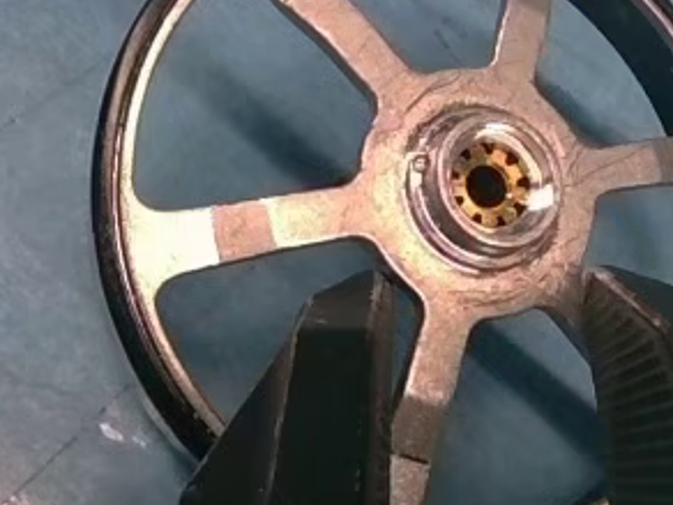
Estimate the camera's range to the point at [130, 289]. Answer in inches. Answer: About 3.9 inches from the camera.
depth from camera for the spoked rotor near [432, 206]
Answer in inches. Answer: Looks like 4.0 inches.
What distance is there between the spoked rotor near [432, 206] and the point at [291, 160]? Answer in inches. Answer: It's about 1.4 inches.
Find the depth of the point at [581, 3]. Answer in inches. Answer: Depth: 4.8 inches.
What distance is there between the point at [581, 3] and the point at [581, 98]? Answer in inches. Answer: Around 1.2 inches.
